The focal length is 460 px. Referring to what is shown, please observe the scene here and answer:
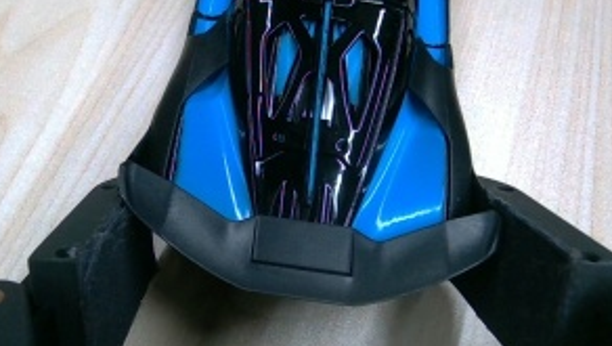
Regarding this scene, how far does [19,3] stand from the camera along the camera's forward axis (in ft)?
0.437

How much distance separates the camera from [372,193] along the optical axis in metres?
0.078

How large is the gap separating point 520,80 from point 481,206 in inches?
2.81

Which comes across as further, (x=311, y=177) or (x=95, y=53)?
(x=95, y=53)

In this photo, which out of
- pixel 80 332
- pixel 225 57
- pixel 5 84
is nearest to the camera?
pixel 80 332

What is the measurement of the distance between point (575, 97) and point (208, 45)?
0.355 feet

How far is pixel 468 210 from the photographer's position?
0.081 meters

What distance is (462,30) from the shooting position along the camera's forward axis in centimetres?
14.4

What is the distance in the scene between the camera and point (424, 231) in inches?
2.88

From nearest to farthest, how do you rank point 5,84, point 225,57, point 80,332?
point 80,332, point 225,57, point 5,84

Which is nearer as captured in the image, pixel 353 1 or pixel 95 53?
pixel 353 1

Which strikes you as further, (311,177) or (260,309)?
(260,309)

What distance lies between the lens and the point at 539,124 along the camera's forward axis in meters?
0.132

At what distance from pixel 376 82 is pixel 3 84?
0.106m

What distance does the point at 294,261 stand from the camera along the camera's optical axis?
68mm

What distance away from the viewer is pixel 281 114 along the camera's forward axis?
0.080 m

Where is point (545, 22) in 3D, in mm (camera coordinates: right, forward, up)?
(74, 149, 47)

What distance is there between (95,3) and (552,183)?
141 mm

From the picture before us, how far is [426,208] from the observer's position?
0.077 meters

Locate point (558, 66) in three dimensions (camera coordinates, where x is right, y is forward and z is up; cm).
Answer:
(7.4, 14.2, 3.2)

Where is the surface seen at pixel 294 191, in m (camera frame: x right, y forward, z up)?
(-0.002, 0.076, -0.003)
